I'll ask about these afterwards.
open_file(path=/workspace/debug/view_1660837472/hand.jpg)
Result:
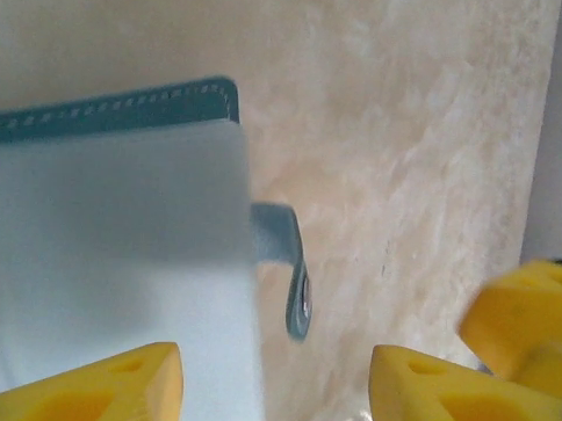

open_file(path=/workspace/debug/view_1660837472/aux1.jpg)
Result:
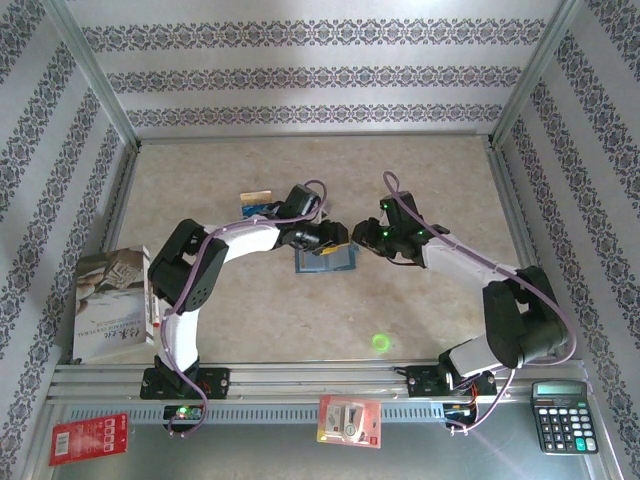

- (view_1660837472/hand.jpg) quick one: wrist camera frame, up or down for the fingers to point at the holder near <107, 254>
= up
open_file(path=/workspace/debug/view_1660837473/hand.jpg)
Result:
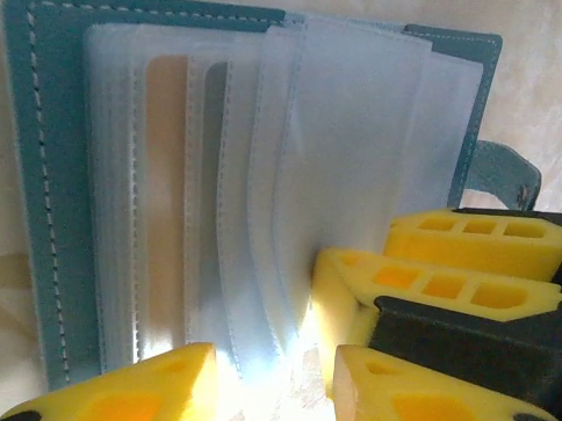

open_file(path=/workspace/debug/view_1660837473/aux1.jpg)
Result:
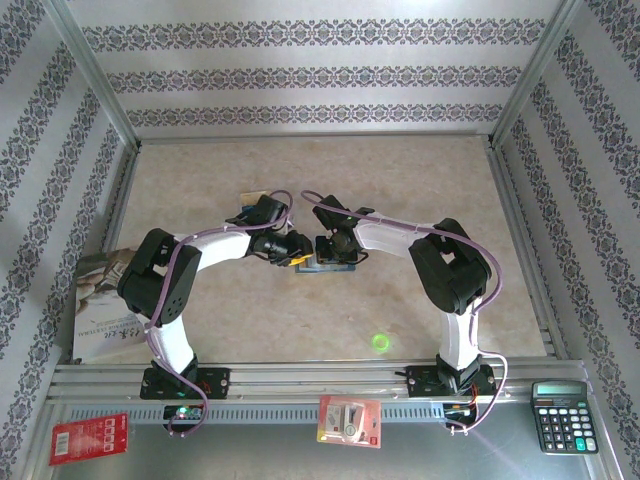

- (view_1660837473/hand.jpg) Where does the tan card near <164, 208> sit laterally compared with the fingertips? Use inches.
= 0.9 left
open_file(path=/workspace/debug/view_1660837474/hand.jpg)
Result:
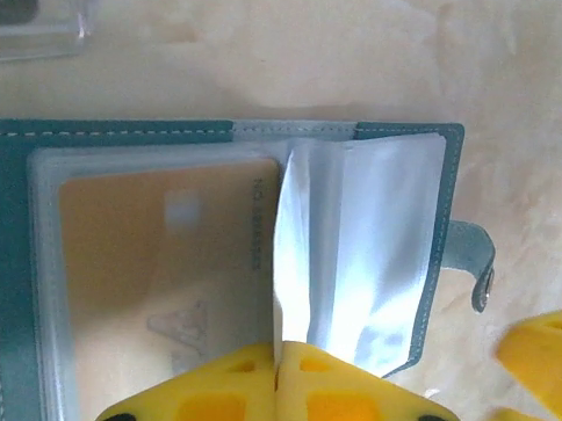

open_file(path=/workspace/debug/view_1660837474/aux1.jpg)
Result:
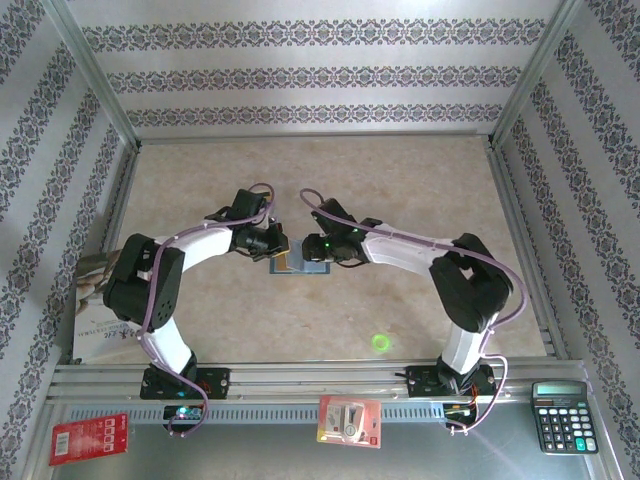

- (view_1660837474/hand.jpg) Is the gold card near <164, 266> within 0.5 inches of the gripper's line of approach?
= No
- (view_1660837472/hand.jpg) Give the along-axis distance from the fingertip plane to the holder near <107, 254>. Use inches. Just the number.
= 0.8
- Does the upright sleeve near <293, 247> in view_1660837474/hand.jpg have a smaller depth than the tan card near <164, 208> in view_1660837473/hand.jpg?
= No
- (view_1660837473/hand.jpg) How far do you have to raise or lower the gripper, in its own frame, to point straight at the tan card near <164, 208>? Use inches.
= 1.1 up
